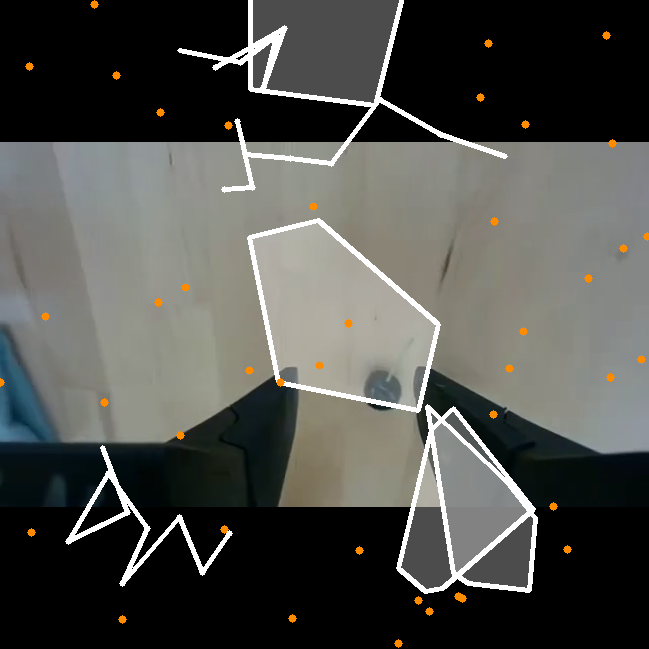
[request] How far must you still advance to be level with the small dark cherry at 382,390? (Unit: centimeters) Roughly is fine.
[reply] 9
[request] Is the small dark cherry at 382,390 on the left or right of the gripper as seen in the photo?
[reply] right
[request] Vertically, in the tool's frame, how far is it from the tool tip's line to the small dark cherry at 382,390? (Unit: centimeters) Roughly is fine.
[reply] 5 down
